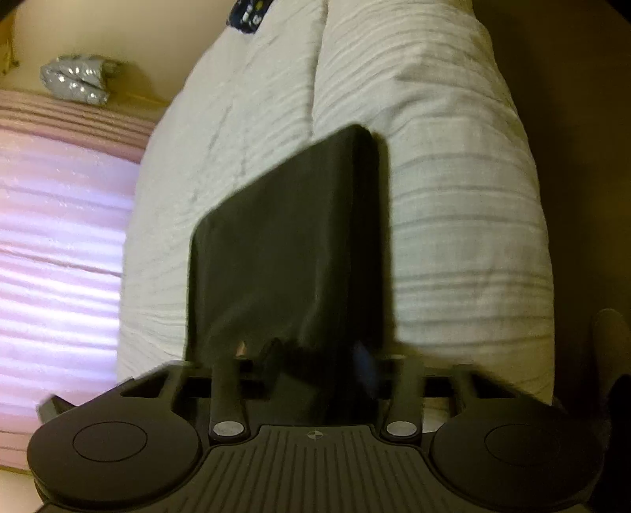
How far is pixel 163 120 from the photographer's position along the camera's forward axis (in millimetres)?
1171

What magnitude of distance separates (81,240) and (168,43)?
147.3cm

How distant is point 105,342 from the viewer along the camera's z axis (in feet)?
4.956

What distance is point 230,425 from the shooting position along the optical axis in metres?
0.059

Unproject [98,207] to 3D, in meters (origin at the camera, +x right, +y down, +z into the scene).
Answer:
(-1.501, -0.456, 1.558)

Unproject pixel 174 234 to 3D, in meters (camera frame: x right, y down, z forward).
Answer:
(-0.331, -0.091, 0.619)

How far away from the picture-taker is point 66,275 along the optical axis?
136.6cm

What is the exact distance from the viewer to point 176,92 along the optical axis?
74.22 inches

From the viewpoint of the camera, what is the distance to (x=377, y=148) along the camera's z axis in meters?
0.179

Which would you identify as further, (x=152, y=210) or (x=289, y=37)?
(x=152, y=210)

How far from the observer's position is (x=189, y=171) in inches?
24.82

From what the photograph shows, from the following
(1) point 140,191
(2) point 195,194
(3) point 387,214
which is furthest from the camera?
(1) point 140,191

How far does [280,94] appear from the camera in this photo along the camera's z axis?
1.211ft

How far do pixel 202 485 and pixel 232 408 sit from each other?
0.086ft

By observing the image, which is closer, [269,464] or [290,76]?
[269,464]

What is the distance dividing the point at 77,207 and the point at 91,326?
0.800 m

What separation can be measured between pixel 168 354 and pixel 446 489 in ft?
2.066

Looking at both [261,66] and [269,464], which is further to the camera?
[261,66]

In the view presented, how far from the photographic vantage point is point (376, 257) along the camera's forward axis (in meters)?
0.161

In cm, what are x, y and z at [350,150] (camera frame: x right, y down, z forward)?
(2.0, -7.5, 16.8)

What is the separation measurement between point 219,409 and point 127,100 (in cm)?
261.2

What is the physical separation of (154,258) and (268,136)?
21.59 inches

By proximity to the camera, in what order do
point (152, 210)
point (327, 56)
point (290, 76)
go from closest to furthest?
1. point (327, 56)
2. point (290, 76)
3. point (152, 210)
